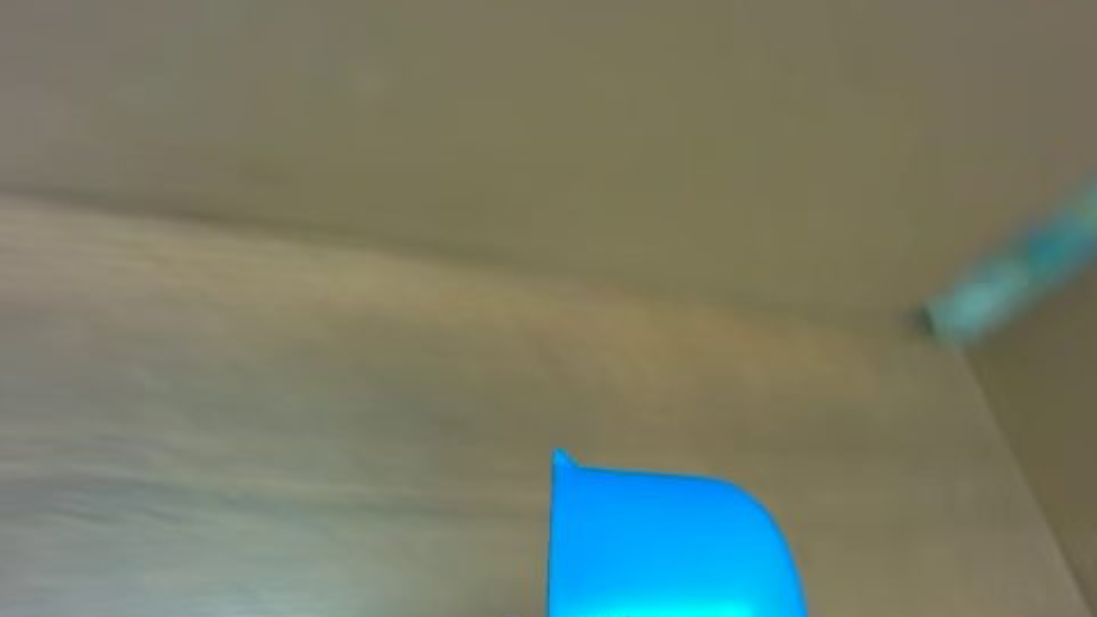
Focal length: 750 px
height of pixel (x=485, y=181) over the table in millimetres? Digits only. 62
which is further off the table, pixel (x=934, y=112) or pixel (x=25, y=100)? pixel (x=934, y=112)
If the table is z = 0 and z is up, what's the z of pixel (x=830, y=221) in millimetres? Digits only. 88
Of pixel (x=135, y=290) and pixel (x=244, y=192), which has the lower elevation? pixel (x=135, y=290)
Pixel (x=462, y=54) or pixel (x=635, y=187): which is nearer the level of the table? pixel (x=635, y=187)
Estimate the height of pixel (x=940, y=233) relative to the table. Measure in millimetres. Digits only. 100
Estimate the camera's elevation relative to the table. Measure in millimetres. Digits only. 349
